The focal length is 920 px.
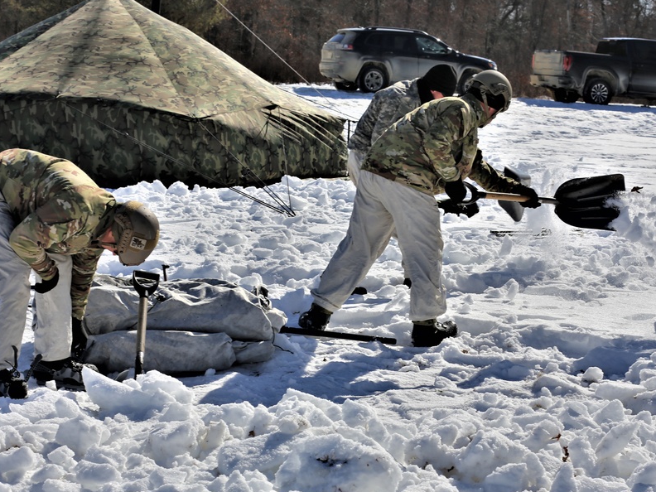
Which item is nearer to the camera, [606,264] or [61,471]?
[61,471]

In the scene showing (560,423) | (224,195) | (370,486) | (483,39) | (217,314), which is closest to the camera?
(370,486)

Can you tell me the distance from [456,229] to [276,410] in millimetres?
4940

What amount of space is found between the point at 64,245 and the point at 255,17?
29567 mm

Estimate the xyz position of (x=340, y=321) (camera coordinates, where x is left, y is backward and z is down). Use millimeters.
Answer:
(-80, -6088, 504)

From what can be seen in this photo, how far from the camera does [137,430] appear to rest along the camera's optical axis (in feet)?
13.0

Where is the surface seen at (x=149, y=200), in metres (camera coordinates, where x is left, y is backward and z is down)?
(1.84, -9.45, -0.46)

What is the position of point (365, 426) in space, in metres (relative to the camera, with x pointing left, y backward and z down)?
(-0.16, -3.98, 0.79)

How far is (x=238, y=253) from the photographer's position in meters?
7.65

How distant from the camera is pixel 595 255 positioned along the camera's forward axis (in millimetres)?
7572

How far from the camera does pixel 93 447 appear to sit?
3691 millimetres

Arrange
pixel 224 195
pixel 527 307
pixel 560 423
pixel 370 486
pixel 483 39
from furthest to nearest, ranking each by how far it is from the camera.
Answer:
pixel 483 39, pixel 224 195, pixel 527 307, pixel 560 423, pixel 370 486

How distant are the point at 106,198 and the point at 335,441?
5.29 feet

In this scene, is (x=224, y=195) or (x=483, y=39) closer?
(x=224, y=195)

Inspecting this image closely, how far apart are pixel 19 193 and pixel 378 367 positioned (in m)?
2.18

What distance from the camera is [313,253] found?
772cm

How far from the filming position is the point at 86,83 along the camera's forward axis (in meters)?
9.97

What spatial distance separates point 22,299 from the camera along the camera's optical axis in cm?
439

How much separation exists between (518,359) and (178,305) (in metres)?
1.97

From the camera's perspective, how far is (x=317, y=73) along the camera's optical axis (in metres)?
27.9

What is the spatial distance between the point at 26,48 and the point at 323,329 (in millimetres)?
6581

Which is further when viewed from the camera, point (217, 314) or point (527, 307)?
point (527, 307)

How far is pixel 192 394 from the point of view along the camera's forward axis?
4.26m
